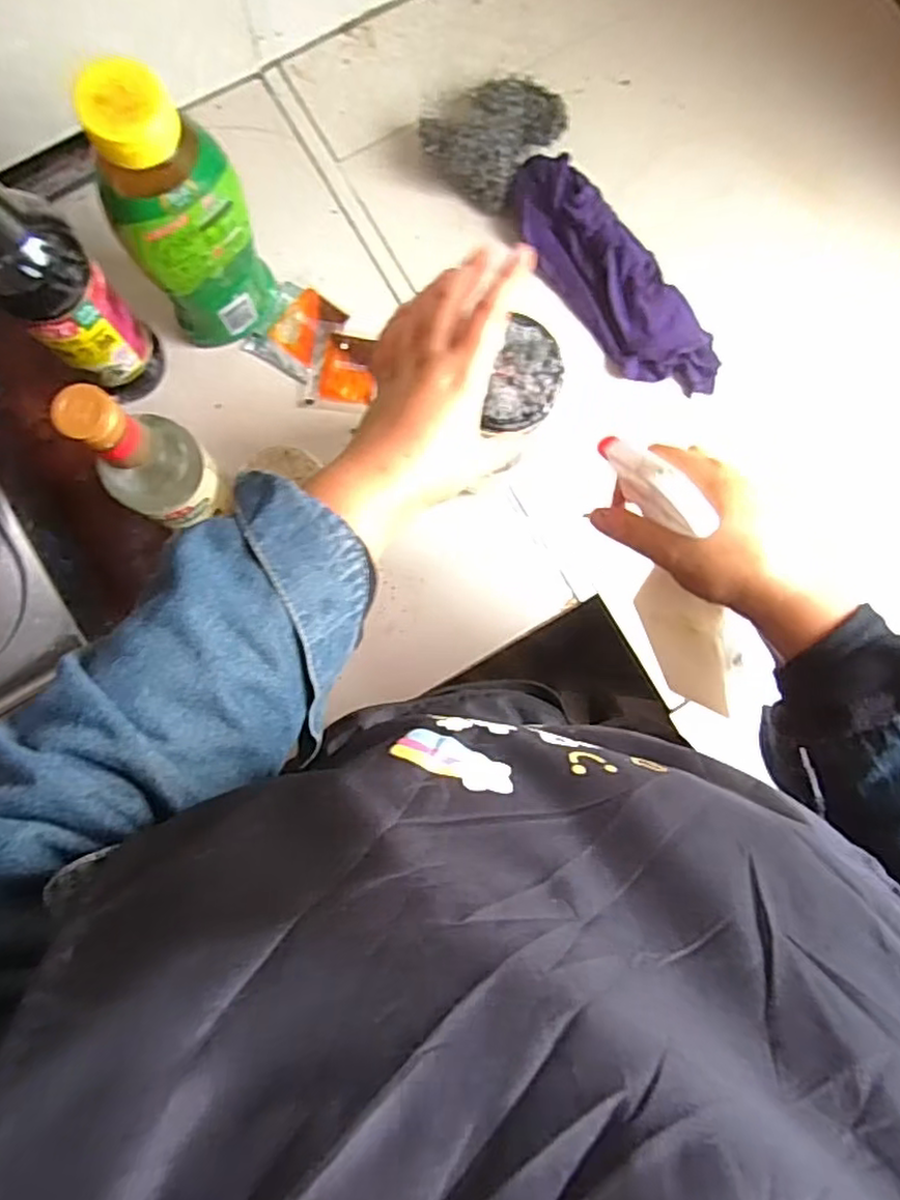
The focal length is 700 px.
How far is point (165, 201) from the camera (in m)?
0.476
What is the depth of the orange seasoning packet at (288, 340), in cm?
62.4
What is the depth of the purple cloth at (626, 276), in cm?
62.5
